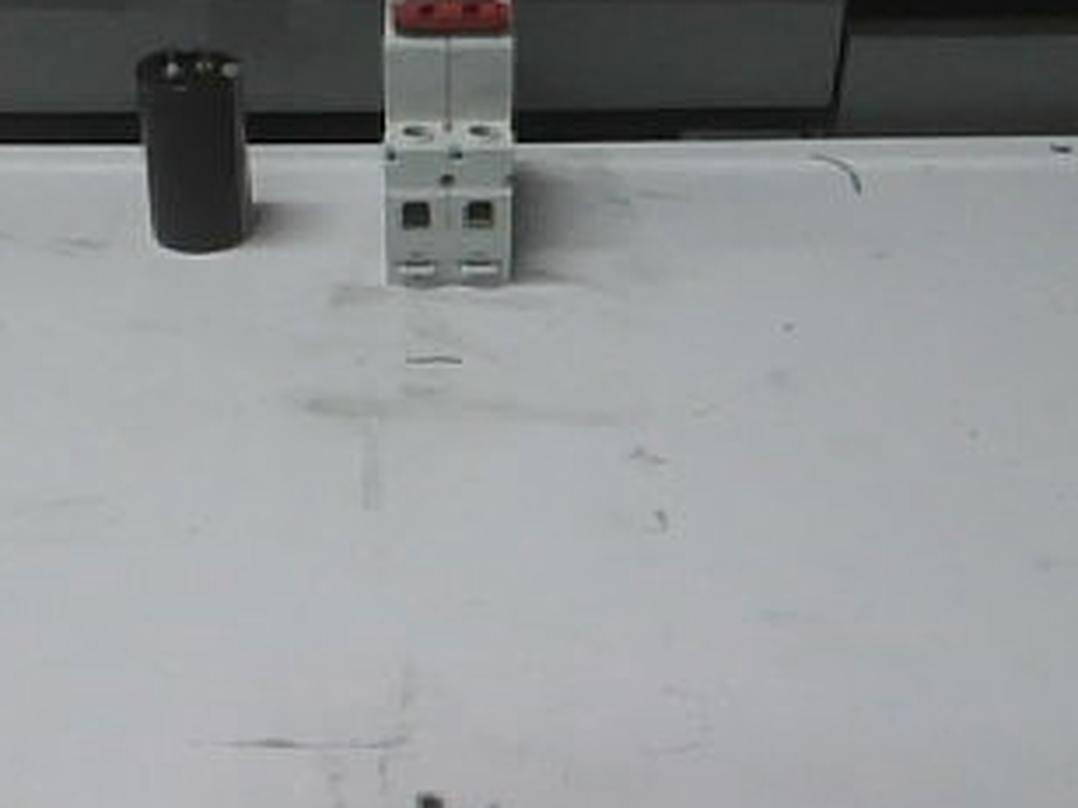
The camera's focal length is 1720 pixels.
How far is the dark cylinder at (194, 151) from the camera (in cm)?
47.3
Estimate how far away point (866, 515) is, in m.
0.392
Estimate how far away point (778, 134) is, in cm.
56.0
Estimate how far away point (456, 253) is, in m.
0.474
